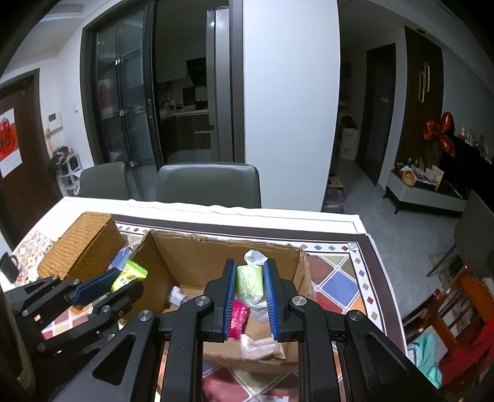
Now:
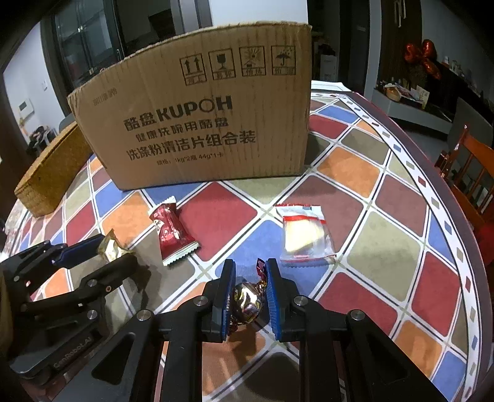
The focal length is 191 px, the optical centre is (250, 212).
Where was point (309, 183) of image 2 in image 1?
[288, 380]
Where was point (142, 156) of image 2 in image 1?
hidden
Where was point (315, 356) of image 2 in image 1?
on the gripper
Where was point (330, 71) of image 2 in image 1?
[350, 146]
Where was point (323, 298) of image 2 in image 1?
out of view
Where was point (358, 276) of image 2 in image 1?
out of view
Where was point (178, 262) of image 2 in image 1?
out of view
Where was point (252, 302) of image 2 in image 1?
out of view
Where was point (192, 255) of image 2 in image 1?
out of view
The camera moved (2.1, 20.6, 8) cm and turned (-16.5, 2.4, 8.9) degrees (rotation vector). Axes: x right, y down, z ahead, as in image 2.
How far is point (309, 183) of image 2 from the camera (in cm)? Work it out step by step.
In image 1: (288, 380)
Lens distortion: too large to triangulate
Estimated depth ≈ 18.9 cm
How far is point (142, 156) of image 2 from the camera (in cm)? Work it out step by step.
In image 1: hidden, so can't triangulate
Estimated depth ≈ 16.7 cm
